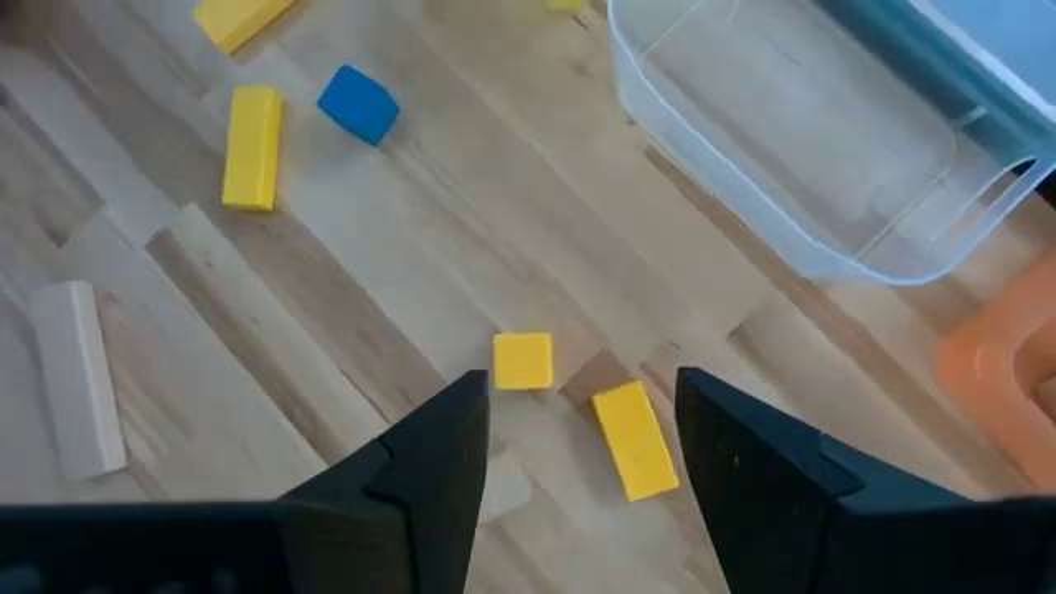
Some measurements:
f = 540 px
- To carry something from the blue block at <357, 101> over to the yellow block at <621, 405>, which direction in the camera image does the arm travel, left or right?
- right
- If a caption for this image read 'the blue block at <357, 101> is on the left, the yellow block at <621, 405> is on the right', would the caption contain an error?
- no
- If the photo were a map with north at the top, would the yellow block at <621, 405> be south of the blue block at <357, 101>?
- yes
